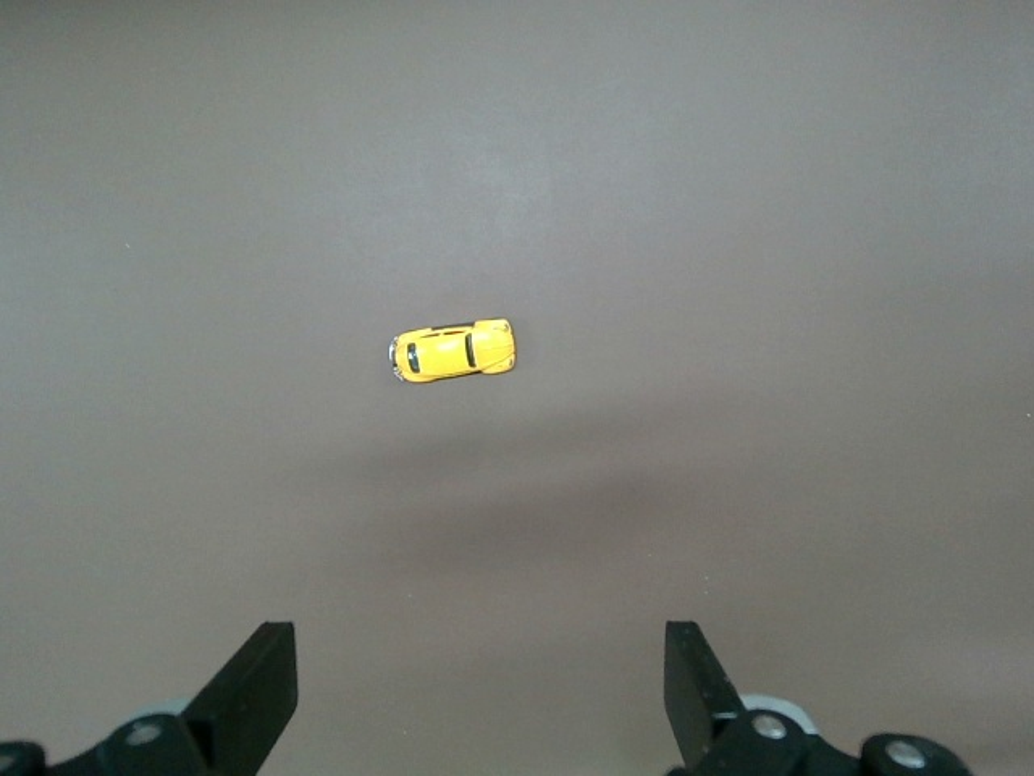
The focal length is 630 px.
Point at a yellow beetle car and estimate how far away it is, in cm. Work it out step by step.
Pixel: (453, 348)
Opposite edges: (390, 359), (515, 343)
Apparent size = sqrt((515 - 390)^2 + (359 - 343)^2) = 126 px
Physical size ≈ 11.1 cm
Depth = focal length * physical size / apparent size = 630 * 11.1 / 126 = 55.5 cm
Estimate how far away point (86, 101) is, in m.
0.528
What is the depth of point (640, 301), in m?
0.564
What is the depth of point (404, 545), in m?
0.602
